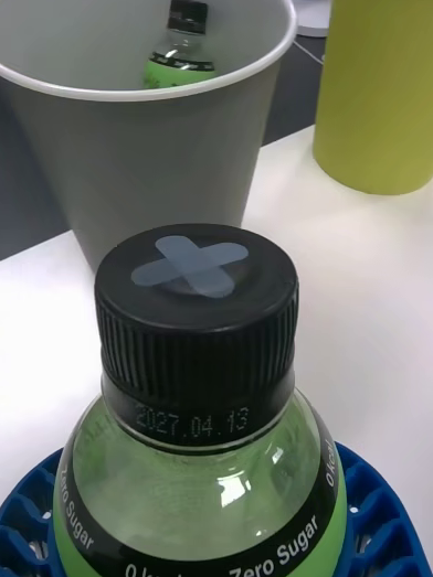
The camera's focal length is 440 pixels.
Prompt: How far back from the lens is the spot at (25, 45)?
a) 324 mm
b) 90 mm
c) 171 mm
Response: a

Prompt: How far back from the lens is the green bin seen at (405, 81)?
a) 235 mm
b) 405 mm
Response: b

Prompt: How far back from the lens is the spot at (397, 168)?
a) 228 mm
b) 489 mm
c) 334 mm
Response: b

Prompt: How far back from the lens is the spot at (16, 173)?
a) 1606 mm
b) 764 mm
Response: a

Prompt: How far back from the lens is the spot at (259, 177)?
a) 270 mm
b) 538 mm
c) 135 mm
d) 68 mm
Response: b

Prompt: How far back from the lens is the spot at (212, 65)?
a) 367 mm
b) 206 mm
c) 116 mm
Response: a

